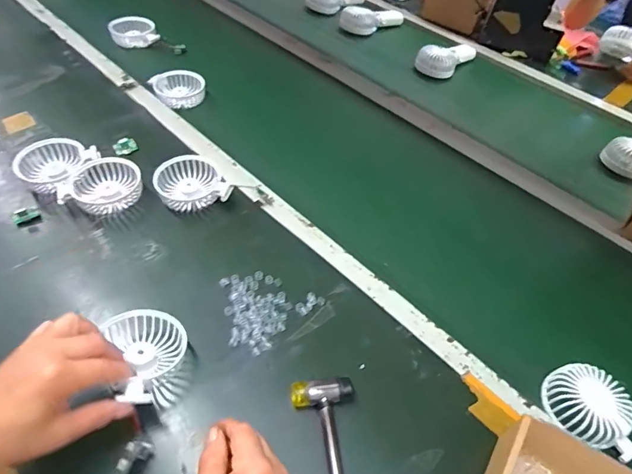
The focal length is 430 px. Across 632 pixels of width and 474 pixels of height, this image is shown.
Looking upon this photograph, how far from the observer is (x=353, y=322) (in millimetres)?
509

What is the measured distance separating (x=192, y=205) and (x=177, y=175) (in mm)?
59

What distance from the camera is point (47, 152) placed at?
64.0 cm

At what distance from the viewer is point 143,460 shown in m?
0.397

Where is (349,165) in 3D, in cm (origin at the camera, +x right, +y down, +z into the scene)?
(7.8, -16.6, 100.9)

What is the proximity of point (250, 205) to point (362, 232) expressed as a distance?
1.441ft

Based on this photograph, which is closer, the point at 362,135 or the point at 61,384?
the point at 61,384

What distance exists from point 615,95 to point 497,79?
0.314 m

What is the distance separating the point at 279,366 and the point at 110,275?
0.242 metres

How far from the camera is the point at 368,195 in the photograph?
3.207 ft

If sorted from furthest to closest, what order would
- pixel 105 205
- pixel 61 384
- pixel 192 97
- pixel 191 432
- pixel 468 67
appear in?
1. pixel 468 67
2. pixel 192 97
3. pixel 105 205
4. pixel 191 432
5. pixel 61 384

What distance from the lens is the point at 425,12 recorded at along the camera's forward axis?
1.186 metres

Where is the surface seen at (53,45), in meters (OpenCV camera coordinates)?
(-0.520, -0.381, 0.857)

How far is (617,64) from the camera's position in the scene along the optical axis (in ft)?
3.609

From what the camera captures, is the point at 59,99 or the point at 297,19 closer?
the point at 59,99

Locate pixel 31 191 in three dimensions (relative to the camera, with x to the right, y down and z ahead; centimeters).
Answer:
(-39.3, -6.3, 59.5)

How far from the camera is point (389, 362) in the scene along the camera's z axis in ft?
1.586

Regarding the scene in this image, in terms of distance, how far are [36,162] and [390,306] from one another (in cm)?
55.8

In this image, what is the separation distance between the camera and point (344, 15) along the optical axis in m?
1.103

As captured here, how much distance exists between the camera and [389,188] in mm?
939

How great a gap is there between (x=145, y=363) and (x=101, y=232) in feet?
0.709

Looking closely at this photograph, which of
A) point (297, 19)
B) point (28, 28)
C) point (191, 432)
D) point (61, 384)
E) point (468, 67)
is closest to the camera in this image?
point (61, 384)
